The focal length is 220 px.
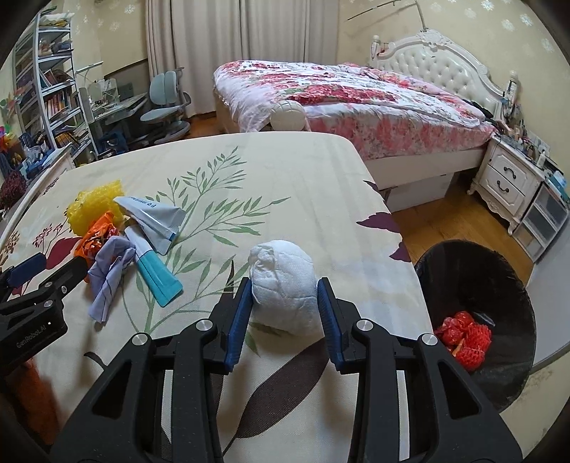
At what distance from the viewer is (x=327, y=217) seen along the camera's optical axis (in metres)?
0.20

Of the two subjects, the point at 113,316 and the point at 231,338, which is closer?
the point at 231,338

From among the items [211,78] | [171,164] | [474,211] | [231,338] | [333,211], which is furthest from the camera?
[211,78]

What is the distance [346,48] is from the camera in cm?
227.2

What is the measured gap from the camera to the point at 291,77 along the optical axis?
881 mm

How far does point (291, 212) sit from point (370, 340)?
0.489ft

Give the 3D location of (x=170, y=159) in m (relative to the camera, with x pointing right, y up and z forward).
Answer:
(-0.176, 0.107, 0.292)

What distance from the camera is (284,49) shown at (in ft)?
6.87

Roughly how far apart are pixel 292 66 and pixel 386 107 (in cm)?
149.1

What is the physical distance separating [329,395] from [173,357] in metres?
0.09

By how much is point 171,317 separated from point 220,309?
0.07 m

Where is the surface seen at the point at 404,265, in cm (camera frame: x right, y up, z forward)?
(10.0, -3.0, 16.4)

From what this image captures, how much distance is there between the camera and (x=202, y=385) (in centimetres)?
4.8

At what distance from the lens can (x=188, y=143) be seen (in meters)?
0.33

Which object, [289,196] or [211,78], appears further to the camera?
[211,78]

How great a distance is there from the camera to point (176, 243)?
0.572ft

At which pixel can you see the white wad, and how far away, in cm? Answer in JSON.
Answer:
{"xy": [283, 285], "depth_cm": 11.1}

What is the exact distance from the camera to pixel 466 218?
1110 mm
